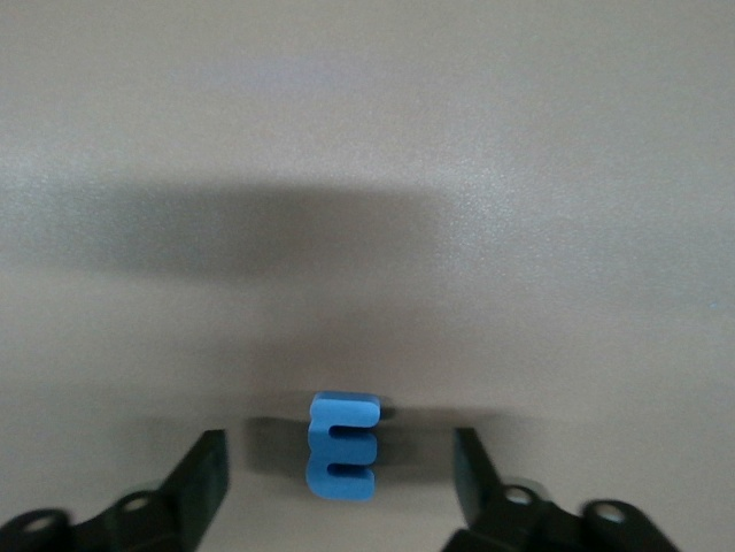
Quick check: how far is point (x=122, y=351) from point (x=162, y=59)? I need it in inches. 3.8 in
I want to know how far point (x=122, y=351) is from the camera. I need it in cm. 15.1 cm
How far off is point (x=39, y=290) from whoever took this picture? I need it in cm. 14.8 cm
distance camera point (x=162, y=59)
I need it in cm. 14.0 cm
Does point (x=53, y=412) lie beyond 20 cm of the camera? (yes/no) no
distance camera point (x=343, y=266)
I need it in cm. 14.9 cm
